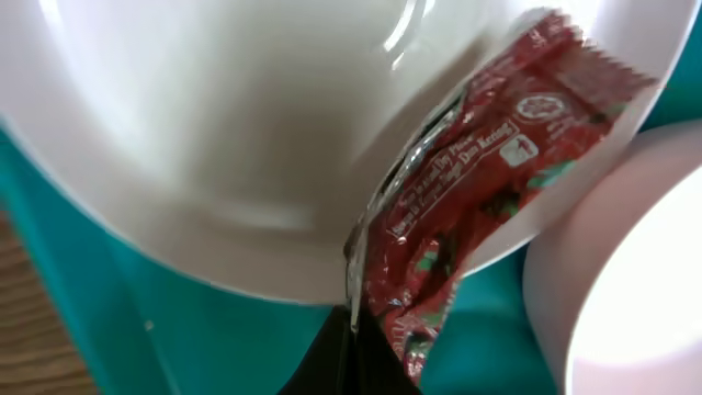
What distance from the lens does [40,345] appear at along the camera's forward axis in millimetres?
141

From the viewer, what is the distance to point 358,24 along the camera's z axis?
105 mm

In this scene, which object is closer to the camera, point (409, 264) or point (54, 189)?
point (409, 264)

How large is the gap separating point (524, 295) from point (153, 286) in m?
0.137

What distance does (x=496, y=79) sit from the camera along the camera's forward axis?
95 mm

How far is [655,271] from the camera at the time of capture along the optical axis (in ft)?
0.426

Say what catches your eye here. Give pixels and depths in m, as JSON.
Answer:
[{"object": "white plate", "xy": [219, 131], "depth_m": 0.112}]

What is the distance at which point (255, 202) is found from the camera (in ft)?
0.391

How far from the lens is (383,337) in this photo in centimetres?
7.4

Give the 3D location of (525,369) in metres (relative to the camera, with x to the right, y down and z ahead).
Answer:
(0.072, 0.071, 0.147)

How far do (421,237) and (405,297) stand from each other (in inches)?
0.64

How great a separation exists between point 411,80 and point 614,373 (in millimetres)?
138

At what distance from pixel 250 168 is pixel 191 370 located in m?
0.090

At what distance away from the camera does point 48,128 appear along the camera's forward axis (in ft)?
0.340

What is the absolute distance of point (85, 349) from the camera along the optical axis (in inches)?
4.87

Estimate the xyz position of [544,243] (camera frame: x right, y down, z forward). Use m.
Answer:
(0.060, 0.014, 0.110)

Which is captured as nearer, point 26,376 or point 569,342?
point 569,342

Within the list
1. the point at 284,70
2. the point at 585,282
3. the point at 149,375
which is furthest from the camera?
the point at 149,375
